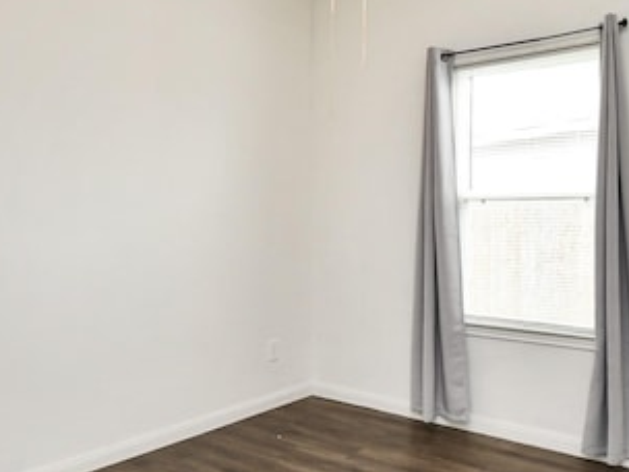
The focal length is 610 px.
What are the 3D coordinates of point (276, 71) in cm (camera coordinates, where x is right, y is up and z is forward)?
(-22, 106, 393)

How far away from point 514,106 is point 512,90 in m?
0.10

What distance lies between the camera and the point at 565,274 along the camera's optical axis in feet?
10.0

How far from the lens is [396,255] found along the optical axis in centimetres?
372

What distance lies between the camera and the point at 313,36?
4175 millimetres

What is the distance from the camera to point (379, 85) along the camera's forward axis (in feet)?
12.4

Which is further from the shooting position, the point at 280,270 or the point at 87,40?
the point at 280,270

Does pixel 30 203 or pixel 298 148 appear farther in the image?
pixel 298 148

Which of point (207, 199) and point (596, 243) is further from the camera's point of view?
point (207, 199)

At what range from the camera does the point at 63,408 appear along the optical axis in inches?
118

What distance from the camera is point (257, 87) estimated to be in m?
3.81

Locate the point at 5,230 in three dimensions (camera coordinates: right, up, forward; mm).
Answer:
(-1288, 27, 2769)

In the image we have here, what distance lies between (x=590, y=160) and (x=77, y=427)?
9.25 feet

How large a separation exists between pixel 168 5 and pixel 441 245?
197 cm

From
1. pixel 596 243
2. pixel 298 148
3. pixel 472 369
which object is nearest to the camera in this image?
pixel 596 243

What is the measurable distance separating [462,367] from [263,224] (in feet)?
4.91

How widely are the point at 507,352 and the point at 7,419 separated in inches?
94.7

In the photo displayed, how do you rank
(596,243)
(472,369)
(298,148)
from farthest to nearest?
(298,148)
(472,369)
(596,243)

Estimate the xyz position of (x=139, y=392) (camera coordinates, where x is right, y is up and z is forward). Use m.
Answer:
(-0.87, -0.80, 3.27)

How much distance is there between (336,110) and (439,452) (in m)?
2.22

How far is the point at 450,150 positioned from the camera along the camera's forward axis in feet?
11.1

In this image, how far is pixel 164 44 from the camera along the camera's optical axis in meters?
3.32

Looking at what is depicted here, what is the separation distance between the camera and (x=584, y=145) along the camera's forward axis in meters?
2.97
